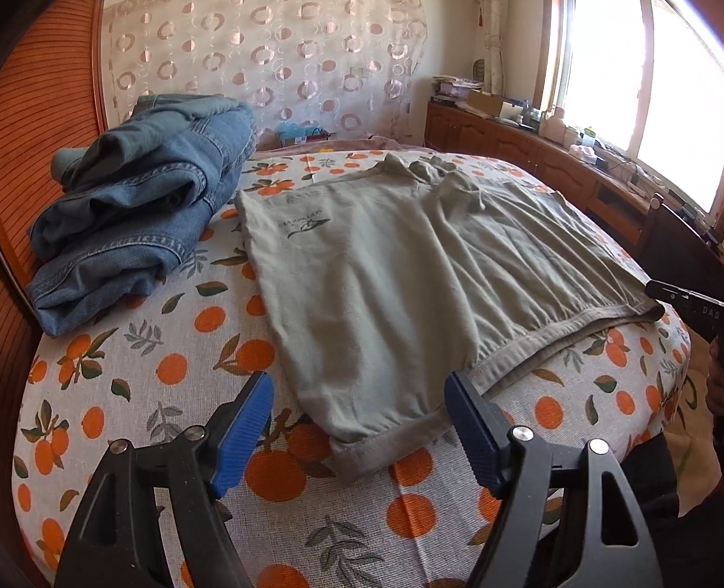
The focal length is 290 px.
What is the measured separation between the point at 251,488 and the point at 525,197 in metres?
0.416

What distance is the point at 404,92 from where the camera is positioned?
5.837 feet

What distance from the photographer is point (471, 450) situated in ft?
0.256

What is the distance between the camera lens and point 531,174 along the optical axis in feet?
4.285

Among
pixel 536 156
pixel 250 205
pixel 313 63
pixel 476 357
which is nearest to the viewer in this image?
pixel 476 357

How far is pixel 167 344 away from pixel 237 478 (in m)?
0.113

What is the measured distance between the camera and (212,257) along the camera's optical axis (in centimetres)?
20.5

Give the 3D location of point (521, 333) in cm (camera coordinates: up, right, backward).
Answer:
(-2.4, 10.1, -16.1)

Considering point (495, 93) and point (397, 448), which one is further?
point (495, 93)

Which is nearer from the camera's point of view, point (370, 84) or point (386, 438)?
point (386, 438)

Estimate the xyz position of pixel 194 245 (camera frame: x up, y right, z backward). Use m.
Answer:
(0.040, -0.136, -0.205)

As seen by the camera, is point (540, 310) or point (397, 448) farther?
point (540, 310)

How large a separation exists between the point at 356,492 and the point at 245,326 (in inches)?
4.32

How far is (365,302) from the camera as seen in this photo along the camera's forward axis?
173 millimetres

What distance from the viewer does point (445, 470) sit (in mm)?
107

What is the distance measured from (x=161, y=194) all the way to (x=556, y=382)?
0.939 feet

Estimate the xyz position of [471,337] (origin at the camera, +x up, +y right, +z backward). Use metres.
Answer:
(-0.023, 0.060, -0.148)

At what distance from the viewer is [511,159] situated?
140.5 centimetres

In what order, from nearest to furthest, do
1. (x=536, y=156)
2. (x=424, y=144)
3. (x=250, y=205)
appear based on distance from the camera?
(x=250, y=205), (x=536, y=156), (x=424, y=144)

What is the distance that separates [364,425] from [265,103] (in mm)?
2094

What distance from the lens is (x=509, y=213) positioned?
0.284 metres

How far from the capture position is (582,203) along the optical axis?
1.054 metres

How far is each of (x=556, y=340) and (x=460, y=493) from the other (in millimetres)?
121
